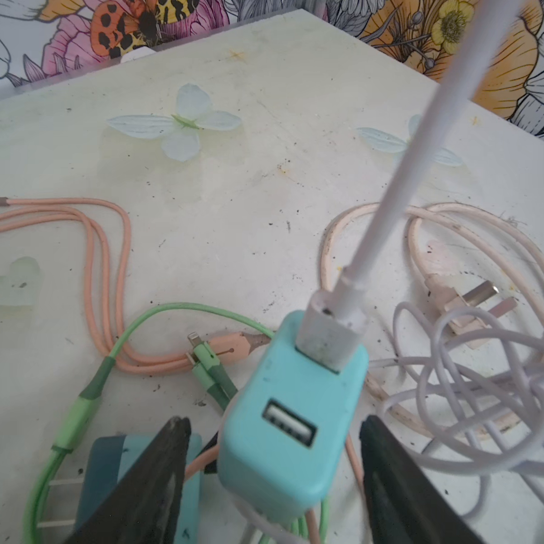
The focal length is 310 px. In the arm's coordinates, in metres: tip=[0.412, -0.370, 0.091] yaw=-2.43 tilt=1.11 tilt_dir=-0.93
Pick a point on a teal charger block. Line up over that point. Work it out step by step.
Teal charger block: pixel (293, 410)
Spot straight below the gripper: (272, 438)
Offset right in the picture ≈ 0.001 m
Offset up in the picture ≈ 0.001 m
Picture right, in the arm's axes = (cos(yaw), sin(yaw)) = (cos(-2.43), sin(-2.43)) = (-0.757, -0.653)
Picture up, in the arm's axes = (-sin(yaw), cos(yaw)) = (0.653, -0.757)
Move = offset right · picture right + offset up · picture up = 0.001 · (-0.757, -0.653) + 0.001 · (0.653, -0.757) = (0.000, -0.001) m
Goal = tip + move = (0.412, -0.370) + (0.000, -0.001) = (0.412, -0.371) m
Length of the move = √(0.000² + (-0.001)²) = 0.001 m
Lined up to begin with (within 0.02 m)? 0.001 < 0.02, so yes
